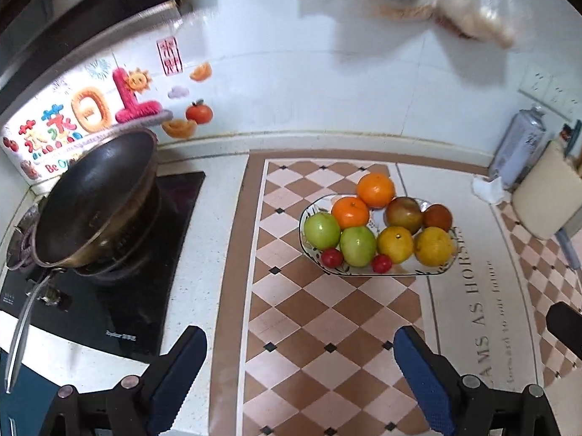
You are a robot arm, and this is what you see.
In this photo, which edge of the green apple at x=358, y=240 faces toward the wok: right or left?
Left.
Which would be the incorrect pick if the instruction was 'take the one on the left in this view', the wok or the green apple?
The green apple.
